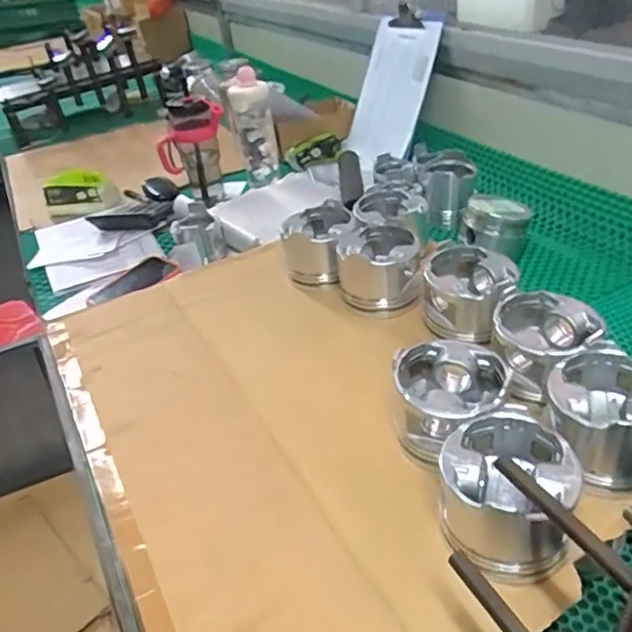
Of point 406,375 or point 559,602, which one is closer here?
point 559,602

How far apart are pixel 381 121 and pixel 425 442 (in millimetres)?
1087

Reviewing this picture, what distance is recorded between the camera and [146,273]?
113.9cm

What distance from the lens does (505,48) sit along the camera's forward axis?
3.987 feet

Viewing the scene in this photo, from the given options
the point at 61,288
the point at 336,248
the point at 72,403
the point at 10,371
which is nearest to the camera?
the point at 72,403

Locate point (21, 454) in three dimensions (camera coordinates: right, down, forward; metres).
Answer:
(-0.652, 0.308, 1.328)

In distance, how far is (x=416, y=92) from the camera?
4.463 ft

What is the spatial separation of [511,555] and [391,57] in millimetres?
1295

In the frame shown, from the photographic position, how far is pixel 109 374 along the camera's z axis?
2.447 ft

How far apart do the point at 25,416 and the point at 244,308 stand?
744 millimetres

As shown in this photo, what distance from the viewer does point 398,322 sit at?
2.490ft

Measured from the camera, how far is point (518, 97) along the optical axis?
4.095 ft

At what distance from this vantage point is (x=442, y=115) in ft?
4.420

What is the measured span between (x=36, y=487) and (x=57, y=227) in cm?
57.5

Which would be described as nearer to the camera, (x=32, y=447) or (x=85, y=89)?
(x=32, y=447)

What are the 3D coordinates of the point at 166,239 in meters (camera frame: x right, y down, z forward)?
(-0.298, -0.153, 1.194)

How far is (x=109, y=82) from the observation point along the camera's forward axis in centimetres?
225.5

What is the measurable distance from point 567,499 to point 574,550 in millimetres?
75

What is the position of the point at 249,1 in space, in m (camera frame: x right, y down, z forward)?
(-0.268, -1.260, 2.400)

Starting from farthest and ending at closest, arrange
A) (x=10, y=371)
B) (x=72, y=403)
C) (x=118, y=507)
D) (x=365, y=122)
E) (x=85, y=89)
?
1. (x=85, y=89)
2. (x=365, y=122)
3. (x=10, y=371)
4. (x=72, y=403)
5. (x=118, y=507)

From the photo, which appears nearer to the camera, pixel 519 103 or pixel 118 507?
pixel 118 507

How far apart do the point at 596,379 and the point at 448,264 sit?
23.3 centimetres

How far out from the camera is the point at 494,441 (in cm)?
50.3
